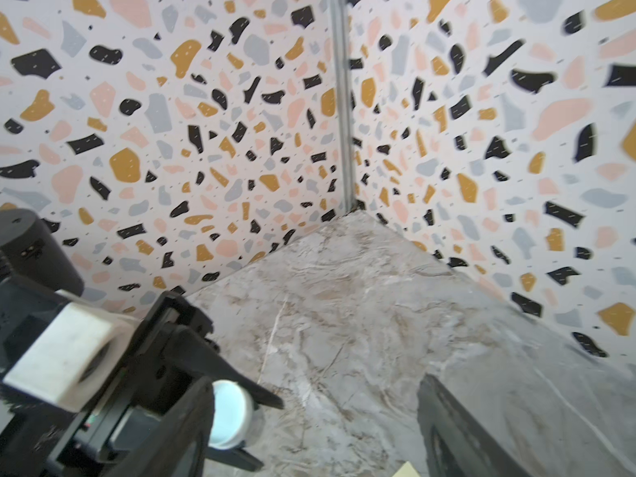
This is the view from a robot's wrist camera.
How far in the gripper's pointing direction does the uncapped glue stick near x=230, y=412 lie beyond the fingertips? 1.5 centimeters
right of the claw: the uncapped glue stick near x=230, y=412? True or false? false
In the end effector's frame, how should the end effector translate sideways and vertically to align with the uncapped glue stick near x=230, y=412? 3.7 centimeters left, 3.5 centimeters down
